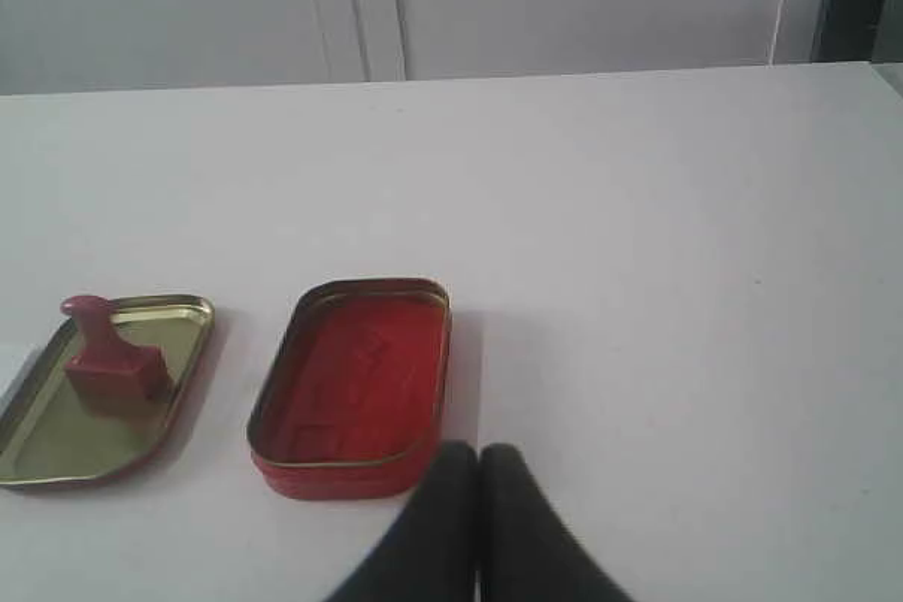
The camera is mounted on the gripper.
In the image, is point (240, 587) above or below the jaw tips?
below
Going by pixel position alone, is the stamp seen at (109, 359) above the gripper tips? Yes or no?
yes
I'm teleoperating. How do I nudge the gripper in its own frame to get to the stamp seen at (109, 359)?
left by 18.6 cm; down by 9.2 cm; forward by 24.9 cm
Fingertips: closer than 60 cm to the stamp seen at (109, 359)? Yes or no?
yes
